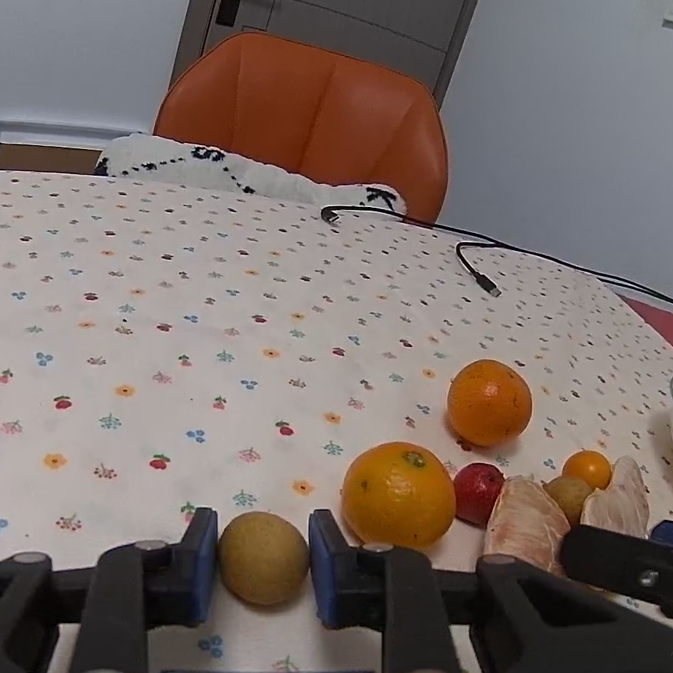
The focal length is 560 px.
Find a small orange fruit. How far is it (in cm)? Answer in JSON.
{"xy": [488, 403], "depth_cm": 23.5}
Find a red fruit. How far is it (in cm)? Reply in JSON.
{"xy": [476, 487], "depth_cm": 20.2}
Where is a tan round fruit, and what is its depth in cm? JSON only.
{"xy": [261, 547], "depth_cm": 14.5}
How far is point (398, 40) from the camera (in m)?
1.480
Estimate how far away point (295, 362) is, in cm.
27.0
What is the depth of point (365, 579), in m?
0.107
